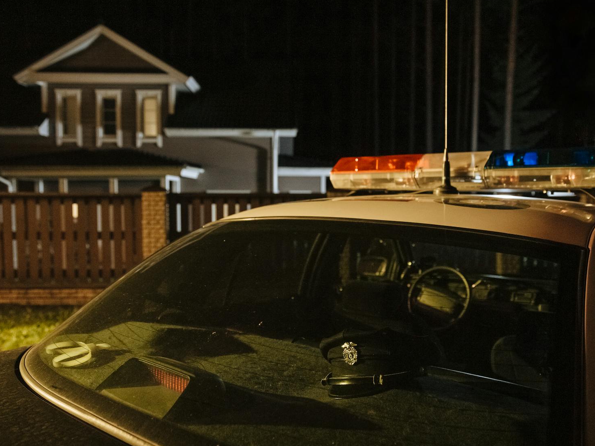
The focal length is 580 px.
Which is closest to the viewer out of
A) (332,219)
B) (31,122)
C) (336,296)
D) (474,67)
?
(332,219)

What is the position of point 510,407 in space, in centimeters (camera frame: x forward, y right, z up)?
(167, 62, -54)

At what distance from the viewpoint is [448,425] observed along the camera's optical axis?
155 centimetres

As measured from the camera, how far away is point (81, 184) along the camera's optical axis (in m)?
17.3

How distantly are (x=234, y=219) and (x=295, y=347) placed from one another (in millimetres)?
553

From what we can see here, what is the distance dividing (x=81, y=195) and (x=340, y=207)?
754cm

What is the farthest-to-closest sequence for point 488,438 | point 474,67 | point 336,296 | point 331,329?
point 474,67, point 336,296, point 331,329, point 488,438

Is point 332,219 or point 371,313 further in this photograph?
point 371,313

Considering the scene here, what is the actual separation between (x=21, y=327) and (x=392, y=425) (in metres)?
6.78

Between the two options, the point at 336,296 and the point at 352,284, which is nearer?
the point at 352,284

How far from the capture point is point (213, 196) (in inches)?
353

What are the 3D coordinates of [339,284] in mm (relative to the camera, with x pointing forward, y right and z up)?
(3429, 250, -366)

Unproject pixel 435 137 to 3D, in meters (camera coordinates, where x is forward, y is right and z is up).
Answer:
(39.46, 9.42, 5.84)

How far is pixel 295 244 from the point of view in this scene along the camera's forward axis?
872 cm

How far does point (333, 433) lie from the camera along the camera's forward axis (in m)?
1.50

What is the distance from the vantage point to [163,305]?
236 cm

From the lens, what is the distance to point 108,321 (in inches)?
85.8

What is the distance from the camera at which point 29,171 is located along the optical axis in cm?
1613

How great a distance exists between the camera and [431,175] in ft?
7.77

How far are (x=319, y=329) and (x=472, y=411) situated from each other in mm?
928

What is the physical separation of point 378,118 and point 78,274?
3247cm

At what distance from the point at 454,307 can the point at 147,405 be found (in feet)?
6.98
